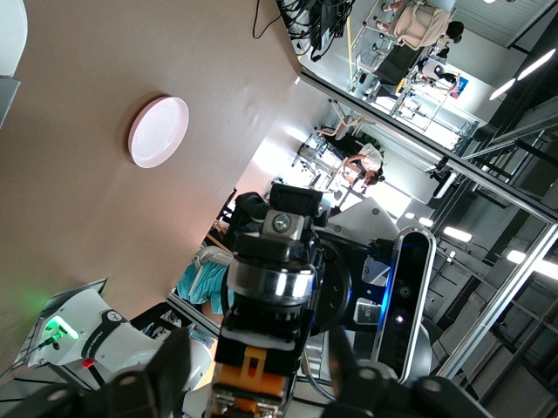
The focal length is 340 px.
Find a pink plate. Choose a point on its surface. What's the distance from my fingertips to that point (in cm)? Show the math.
Where the fingertips would meet: pixel (260, 340), depth: about 16.4 cm
Pink plate: pixel (159, 126), depth: about 78.7 cm
Forward = object depth - fingertip depth = 78.7 - 16.4 = 62.3 cm
Right of the fingertips: about -27.4 cm
Down from the fingertips: about -26.4 cm
Distance = sqrt(forward^2 + right^2 + down^2) = sqrt(62.3^2 + (-27.4)^2 + (-26.4)^2) = 73.0 cm
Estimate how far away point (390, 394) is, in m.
0.105
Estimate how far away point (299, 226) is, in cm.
23.9
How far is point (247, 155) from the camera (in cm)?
144.4
